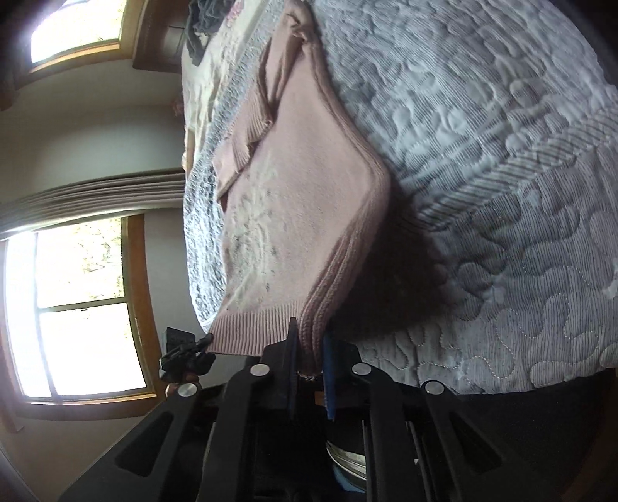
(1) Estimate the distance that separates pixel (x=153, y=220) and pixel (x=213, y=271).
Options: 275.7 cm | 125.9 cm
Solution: 125.9 cm
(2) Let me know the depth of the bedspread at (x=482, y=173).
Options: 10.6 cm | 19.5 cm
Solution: 10.6 cm
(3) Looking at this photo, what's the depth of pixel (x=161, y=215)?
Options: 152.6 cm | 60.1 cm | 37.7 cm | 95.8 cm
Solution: 152.6 cm
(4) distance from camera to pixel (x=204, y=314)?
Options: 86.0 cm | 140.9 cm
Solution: 86.0 cm
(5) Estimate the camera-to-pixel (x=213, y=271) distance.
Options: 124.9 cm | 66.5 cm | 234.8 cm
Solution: 66.5 cm
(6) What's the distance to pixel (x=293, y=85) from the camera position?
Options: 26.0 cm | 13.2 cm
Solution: 26.0 cm
